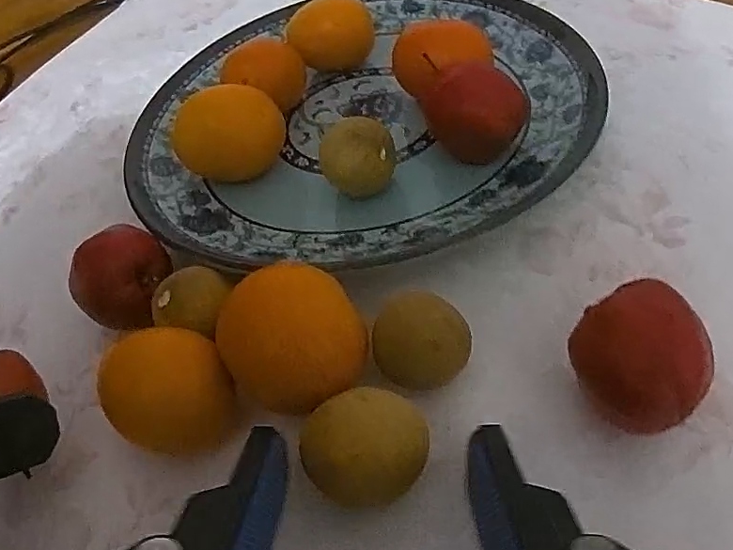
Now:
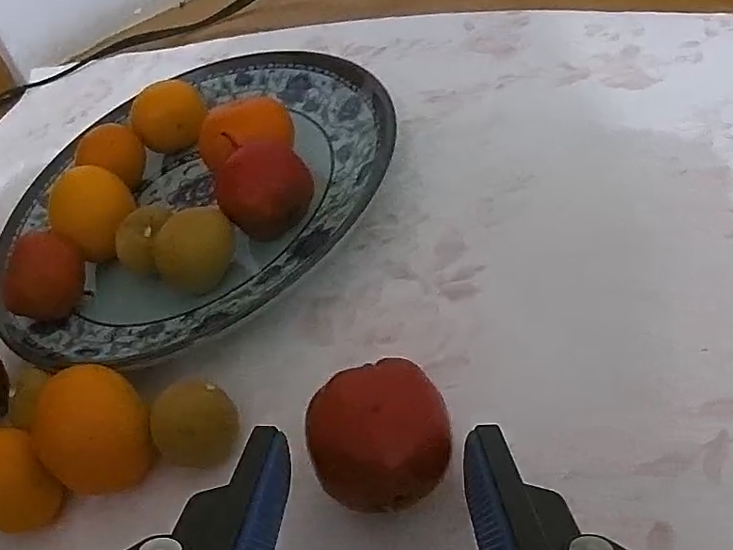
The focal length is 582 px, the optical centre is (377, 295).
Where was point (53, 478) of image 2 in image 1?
[233, 389]
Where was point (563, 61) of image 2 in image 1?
[726, 45]
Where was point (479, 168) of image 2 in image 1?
[670, 128]
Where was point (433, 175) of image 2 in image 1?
[627, 127]
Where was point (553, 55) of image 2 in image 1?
[716, 37]
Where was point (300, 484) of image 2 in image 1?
[533, 413]
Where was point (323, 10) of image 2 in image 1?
out of view
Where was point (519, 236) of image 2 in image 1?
[717, 196]
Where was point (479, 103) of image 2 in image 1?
[657, 69]
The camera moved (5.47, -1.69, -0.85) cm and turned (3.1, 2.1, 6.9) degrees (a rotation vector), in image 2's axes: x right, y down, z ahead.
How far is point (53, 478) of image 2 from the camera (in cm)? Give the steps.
In image 1: (233, 389)
Lens distortion: too large to triangulate
Depth: about 13.8 cm
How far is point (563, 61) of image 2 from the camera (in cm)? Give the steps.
In image 1: (726, 45)
Lens distortion: too large to triangulate
Depth: about 23.3 cm
